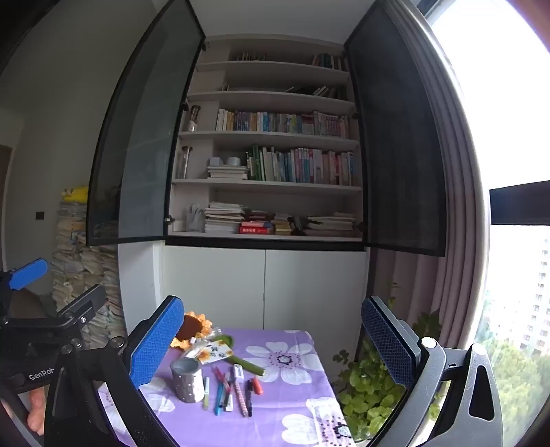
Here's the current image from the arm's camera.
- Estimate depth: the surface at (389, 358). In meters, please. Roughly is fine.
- 0.07 meters
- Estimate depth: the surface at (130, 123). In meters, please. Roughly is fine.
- 0.58 meters
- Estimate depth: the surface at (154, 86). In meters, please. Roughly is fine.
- 0.66 meters
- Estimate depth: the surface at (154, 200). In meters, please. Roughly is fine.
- 0.84 meters
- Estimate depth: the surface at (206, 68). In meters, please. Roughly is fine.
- 0.99 meters
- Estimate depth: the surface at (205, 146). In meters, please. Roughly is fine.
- 1.03 meters
